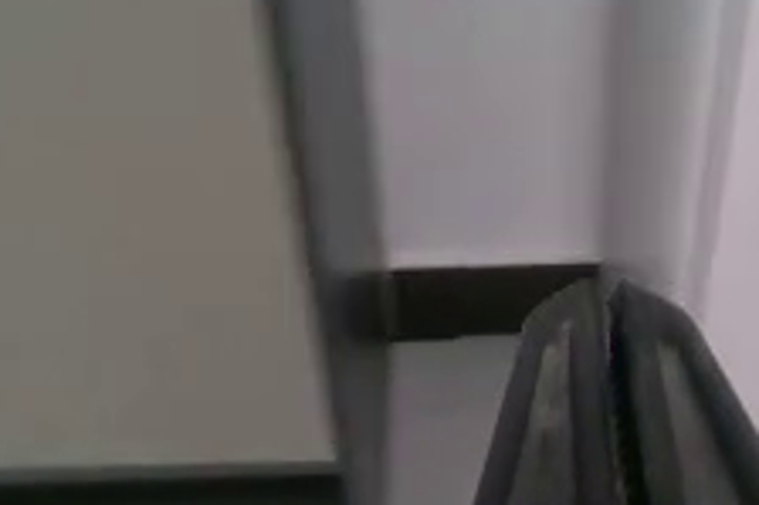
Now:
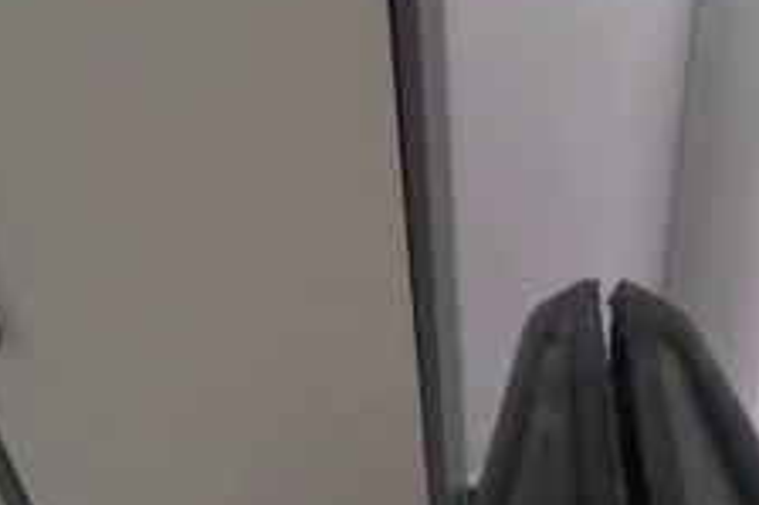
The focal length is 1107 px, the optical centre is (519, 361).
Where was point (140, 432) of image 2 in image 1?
out of view
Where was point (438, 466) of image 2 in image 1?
[289, 35]
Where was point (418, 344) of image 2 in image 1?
out of view
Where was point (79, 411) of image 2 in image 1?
out of view
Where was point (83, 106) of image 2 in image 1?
out of view
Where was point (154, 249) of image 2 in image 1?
out of view
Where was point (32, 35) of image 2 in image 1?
out of view
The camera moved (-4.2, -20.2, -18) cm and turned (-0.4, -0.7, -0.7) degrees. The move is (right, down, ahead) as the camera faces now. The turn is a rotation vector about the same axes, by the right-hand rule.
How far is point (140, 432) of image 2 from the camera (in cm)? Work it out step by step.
In image 1: out of view, so can't triangulate
Depth ≈ 62.0 cm
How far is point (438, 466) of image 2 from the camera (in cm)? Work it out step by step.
In image 1: (289, 35)
Lens distortion: small
Without the rotation = (289, 35) rotated by (0.4, 0.7, 0.7) degrees = (307, 25)
Shift in y = 25 − 466 = -441 px
Pixels from centre = 25 − 361 = -336 px
Depth = (focal length × move down − pixels from centre × move ahead) ÷ shift = (1107 × (-20.2) − (-336) × (-18)) ÷ (-441) = (-22361.4 − 6048) ÷ (-441) = -28409.4 ÷ (-441) = 64.4 cm
